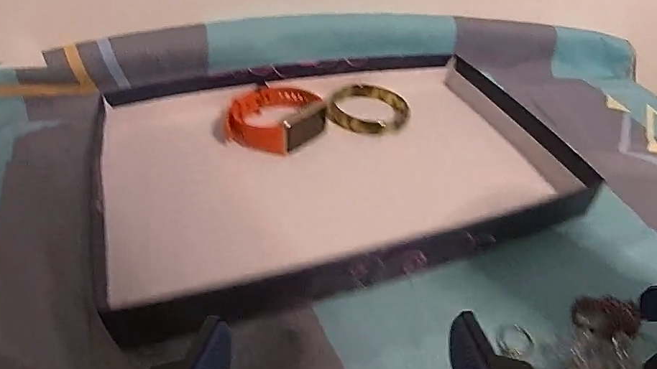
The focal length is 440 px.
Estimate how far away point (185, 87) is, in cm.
29.6
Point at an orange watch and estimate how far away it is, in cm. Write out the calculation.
Position in the image: (285, 136)
Edge pixels: (225, 118), (325, 121)
Span in pixels = √((325 − 225)² + (121 − 118)²) = 100 px
Physical span ≈ 6.7 cm
Distance from the camera = focal length × physical span / span in pixels = 440 × 6.7 / 100 = 29.5 cm
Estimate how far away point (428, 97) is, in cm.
36.5
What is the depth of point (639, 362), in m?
0.19
